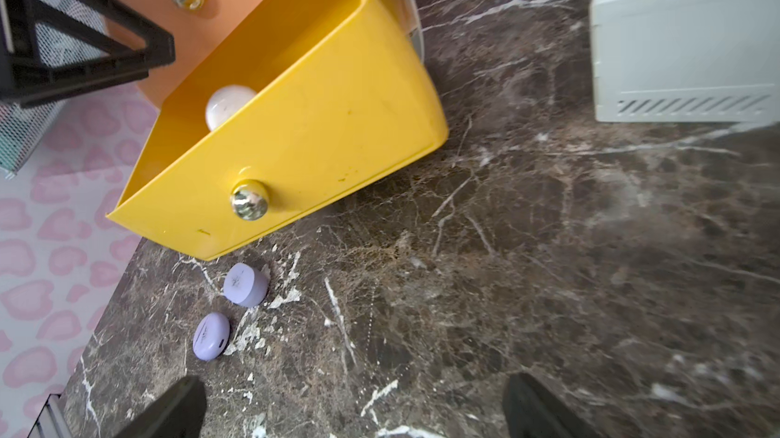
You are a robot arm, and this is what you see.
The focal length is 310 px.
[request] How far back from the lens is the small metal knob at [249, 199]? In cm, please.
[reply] 18.1 cm
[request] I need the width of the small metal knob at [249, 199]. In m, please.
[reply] 0.021 m
